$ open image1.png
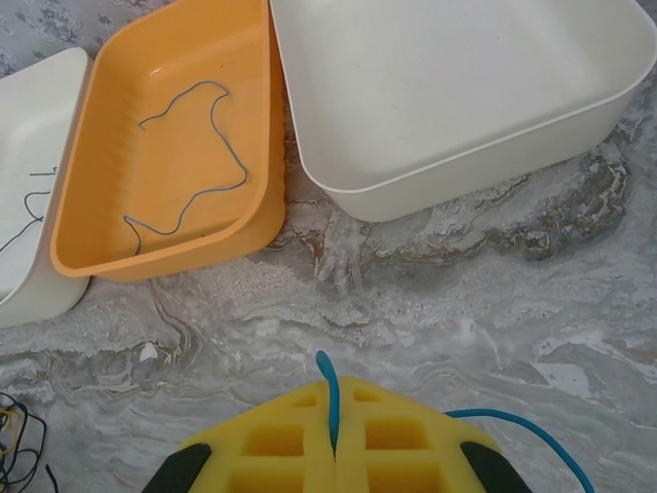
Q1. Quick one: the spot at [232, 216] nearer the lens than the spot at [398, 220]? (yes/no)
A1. No

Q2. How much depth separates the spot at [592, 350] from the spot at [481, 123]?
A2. 0.092 m

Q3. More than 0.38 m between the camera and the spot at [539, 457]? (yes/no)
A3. No

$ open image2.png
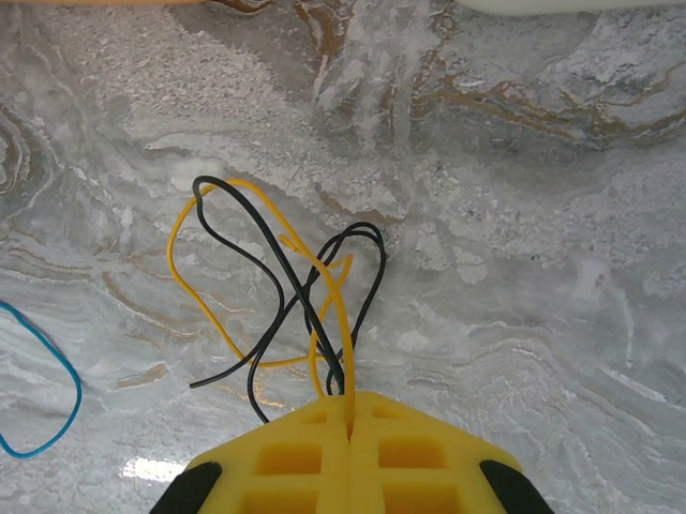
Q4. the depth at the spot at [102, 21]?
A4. 0.193 m

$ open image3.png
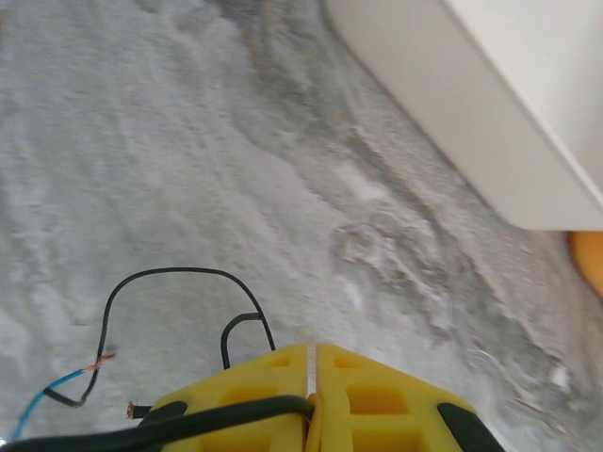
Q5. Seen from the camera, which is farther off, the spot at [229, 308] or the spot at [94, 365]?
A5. The spot at [229, 308]

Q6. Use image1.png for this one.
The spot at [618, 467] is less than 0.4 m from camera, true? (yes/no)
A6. Yes

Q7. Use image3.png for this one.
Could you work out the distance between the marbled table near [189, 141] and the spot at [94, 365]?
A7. 0.108 m

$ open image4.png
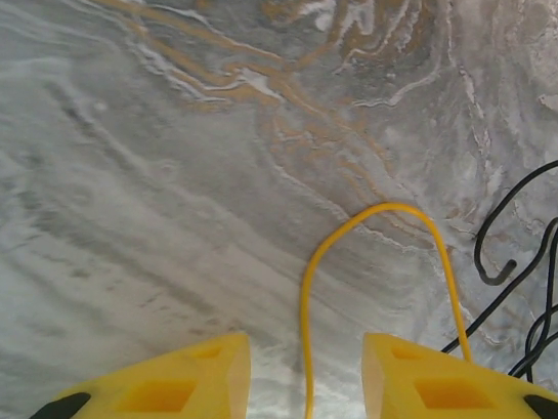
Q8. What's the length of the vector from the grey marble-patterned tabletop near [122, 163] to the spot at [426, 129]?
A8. 0.079 m

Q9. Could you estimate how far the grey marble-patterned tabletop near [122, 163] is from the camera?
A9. 0.079 m

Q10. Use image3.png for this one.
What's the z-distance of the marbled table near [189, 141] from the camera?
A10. 0.179 m

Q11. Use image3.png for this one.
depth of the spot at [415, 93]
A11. 0.209 m

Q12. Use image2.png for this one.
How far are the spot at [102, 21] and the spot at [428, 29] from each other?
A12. 0.150 m

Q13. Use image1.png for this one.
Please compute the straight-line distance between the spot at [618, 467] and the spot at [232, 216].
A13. 0.367 m

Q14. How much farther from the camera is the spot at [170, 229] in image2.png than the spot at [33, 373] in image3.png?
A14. 0.040 m

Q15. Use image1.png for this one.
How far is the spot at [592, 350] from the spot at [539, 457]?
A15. 0.079 m

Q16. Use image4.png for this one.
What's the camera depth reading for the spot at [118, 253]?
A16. 0.082 m

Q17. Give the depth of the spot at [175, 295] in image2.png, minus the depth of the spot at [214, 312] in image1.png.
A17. -0.203 m

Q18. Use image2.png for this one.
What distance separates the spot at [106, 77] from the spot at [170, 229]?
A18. 0.079 m

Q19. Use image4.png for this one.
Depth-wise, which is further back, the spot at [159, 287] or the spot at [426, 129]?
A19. The spot at [426, 129]

